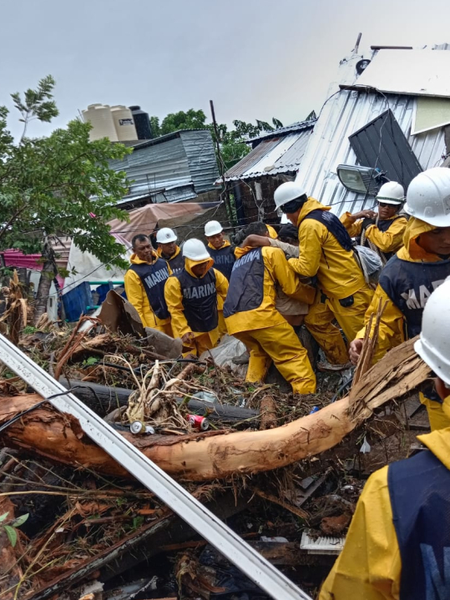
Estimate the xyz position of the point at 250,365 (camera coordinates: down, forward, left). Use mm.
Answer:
(637, 4704, -251)

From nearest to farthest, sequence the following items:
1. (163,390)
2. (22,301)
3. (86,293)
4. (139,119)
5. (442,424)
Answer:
(442,424)
(163,390)
(22,301)
(86,293)
(139,119)

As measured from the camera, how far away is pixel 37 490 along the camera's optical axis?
9.41 feet

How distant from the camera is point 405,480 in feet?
3.42

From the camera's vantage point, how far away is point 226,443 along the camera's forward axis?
253cm

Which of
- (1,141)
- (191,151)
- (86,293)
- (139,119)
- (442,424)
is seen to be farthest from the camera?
(139,119)

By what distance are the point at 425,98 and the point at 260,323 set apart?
195 inches

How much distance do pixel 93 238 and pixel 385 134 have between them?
479 cm

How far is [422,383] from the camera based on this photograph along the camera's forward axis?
2.04m

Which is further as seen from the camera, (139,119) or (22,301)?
(139,119)

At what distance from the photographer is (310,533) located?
8.49 ft

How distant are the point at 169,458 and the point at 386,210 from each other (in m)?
3.57

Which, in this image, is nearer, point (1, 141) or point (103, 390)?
point (103, 390)

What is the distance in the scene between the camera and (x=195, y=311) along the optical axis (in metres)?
5.57

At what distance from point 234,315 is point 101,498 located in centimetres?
204

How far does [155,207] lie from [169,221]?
126cm

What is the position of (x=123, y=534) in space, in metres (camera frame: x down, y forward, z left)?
(1.24, 2.58, 0.54)

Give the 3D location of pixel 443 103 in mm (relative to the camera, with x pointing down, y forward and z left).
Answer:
(-2783, 6815, -3089)

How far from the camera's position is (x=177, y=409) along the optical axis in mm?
2899

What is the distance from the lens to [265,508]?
285 cm

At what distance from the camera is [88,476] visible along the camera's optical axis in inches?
111

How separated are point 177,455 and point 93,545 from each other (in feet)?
2.16

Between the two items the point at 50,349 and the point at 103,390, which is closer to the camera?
the point at 103,390
